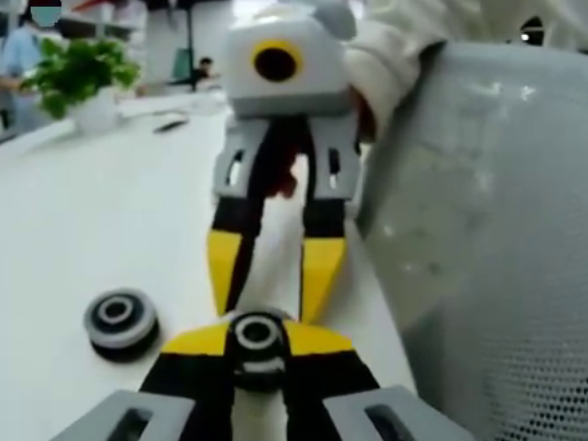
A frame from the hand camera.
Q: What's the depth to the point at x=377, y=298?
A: 17.5 centimetres
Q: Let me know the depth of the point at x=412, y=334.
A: 17.7 centimetres
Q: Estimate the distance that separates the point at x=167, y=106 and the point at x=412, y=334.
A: 115.9 centimetres
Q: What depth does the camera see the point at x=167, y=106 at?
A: 101.1 centimetres
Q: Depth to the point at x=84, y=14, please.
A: 198.4 centimetres
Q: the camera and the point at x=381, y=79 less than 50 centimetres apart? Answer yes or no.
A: yes
